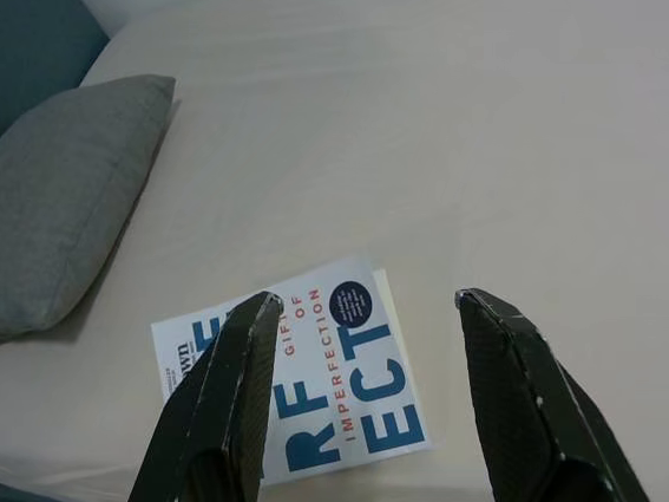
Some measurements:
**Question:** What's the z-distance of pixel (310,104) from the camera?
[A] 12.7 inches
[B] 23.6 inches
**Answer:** B

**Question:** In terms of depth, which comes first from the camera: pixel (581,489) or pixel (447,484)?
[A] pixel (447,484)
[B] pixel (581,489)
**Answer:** B

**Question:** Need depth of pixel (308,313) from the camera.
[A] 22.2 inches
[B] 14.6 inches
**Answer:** B

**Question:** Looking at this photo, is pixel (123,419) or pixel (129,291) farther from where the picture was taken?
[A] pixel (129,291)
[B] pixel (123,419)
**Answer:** A

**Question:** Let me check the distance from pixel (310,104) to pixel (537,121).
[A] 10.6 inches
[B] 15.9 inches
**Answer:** A

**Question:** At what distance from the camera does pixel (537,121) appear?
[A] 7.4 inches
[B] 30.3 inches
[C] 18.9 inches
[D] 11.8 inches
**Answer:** C

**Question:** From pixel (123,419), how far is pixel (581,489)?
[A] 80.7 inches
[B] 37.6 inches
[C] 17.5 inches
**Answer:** C

